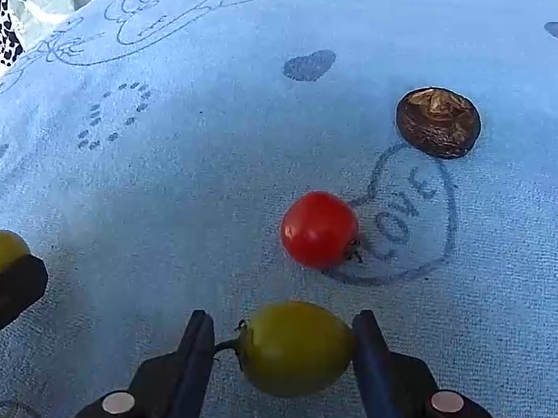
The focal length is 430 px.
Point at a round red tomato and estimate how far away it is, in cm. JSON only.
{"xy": [319, 229], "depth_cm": 15.3}
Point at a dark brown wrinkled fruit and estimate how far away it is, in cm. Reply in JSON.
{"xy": [438, 122], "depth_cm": 18.1}
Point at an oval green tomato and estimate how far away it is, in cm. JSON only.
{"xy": [298, 350], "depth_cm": 10.5}
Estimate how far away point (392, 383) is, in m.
0.08
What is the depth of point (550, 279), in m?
0.14
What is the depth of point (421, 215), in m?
0.17
